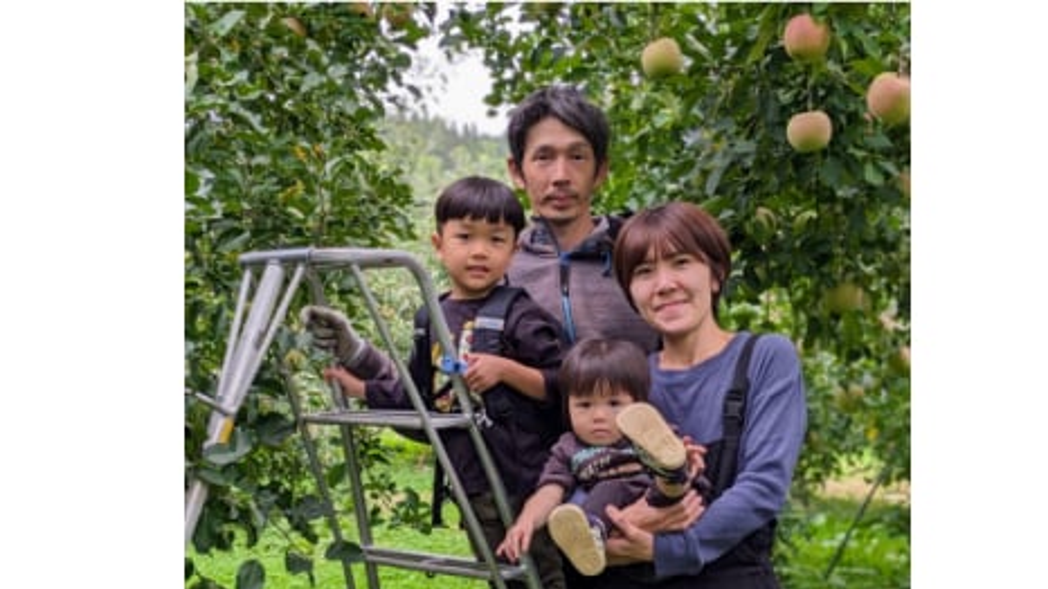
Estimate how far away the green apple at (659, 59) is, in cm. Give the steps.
Edge pixels: (640, 58), (684, 58)
True span ≈ 9.1 cm
Apparent span = 684 - 640 = 44 px
Focal length ≈ 1400 px
Depth = focal length × true span / apparent span = 1400 × 9.1 / 44 = 289.5 cm
